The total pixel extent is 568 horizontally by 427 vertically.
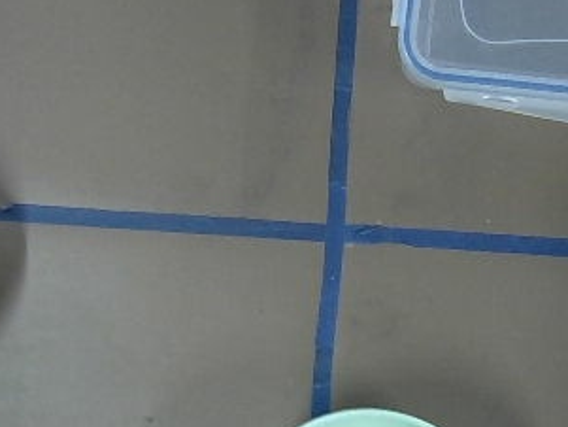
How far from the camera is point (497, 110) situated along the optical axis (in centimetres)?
46.7

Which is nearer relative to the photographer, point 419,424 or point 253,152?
point 419,424

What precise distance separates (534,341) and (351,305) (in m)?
0.101

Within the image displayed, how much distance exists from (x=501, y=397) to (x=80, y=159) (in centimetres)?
26.0

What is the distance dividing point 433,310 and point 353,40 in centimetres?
14.9

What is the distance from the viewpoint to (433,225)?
0.469 metres

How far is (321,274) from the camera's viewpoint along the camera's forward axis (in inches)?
18.53

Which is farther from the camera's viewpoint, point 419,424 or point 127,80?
point 127,80

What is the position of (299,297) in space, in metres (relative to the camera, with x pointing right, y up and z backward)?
(0.008, -0.045, -0.471)

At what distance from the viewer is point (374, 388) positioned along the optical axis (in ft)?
1.548

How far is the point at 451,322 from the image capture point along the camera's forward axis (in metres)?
0.470

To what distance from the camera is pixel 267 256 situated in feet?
1.545

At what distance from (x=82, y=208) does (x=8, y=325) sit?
0.076 m

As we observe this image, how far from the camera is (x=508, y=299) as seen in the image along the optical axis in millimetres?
469

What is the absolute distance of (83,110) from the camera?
1.546ft

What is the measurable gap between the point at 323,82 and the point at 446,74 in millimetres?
90

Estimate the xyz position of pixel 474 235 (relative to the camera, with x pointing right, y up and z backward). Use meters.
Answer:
(0.102, -0.012, -0.468)

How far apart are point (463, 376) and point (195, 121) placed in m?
0.199

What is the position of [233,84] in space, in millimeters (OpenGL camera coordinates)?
(-27, 68, -469)

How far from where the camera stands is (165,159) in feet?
1.544

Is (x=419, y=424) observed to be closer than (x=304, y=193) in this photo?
Yes
